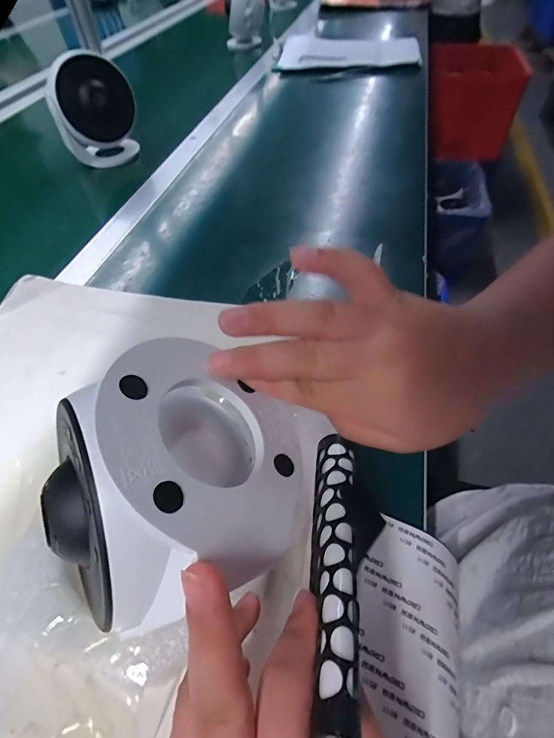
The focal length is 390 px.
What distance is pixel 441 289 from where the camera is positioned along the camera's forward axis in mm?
1044

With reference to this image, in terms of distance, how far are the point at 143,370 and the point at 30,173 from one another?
2.101 ft

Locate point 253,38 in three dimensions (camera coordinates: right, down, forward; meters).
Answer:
(-0.058, -0.825, 0.962)

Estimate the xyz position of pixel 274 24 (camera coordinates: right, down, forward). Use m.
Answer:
(-0.010, -1.126, 1.261)

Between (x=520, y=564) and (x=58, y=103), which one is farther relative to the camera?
(x=58, y=103)

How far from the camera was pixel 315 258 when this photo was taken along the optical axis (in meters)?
0.165

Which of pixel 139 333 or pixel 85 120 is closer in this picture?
pixel 139 333

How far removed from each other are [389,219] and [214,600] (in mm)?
454

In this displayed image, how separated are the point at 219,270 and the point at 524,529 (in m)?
0.351

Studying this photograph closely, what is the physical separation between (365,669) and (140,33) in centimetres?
214.1

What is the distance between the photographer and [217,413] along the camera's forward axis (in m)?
0.190

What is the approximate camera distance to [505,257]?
1467 millimetres

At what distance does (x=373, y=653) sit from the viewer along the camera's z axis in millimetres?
198

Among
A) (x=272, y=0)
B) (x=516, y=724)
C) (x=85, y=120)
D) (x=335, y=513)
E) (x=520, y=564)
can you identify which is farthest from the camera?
(x=272, y=0)

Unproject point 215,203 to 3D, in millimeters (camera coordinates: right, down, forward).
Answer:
(-80, -215, 501)

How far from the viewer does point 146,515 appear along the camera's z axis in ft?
0.396

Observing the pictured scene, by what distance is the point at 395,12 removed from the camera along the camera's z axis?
1.187m

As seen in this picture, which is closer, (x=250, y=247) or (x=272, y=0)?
(x=250, y=247)

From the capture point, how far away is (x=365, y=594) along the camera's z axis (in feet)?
0.707

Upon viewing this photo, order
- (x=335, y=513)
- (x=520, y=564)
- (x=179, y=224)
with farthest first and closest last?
(x=179, y=224) → (x=520, y=564) → (x=335, y=513)

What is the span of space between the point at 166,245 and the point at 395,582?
0.403 m

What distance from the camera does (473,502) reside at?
1.296 feet

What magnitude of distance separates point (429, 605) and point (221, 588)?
15.4cm
